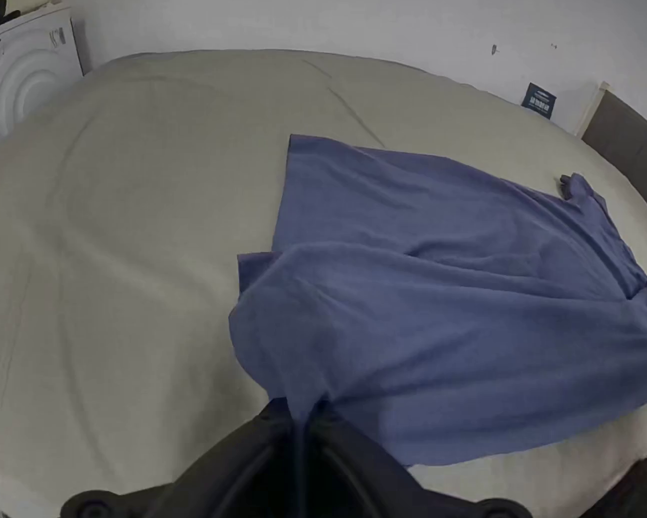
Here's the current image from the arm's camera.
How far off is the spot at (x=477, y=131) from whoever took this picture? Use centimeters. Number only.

47.5

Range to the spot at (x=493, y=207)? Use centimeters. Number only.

28.7

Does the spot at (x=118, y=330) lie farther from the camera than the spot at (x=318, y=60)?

No

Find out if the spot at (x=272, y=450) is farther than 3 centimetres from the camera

Yes

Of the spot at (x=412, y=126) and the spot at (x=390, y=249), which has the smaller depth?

spot at (x=390, y=249)

